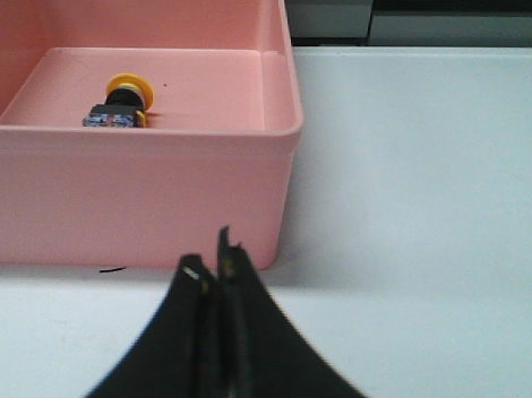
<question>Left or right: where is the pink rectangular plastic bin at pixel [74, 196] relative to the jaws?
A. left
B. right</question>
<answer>A. left</answer>
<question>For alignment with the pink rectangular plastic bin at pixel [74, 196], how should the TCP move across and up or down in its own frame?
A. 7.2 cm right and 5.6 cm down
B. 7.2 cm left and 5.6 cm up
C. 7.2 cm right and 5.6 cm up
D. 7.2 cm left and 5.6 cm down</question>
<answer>D. 7.2 cm left and 5.6 cm down</answer>
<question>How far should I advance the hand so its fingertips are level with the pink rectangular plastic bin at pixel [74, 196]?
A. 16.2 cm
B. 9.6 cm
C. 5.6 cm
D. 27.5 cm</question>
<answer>A. 16.2 cm</answer>
